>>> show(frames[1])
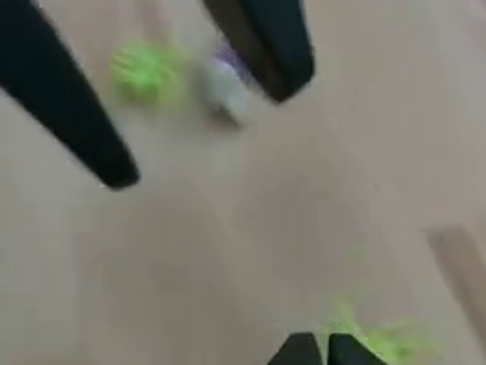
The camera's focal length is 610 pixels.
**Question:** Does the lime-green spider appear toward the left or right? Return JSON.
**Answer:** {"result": "left"}

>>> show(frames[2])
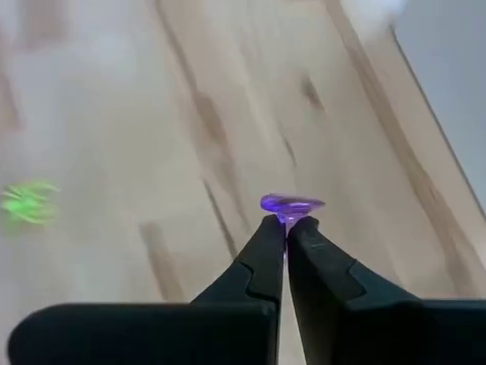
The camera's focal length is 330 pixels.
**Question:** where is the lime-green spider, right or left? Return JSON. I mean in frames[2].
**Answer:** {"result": "left"}

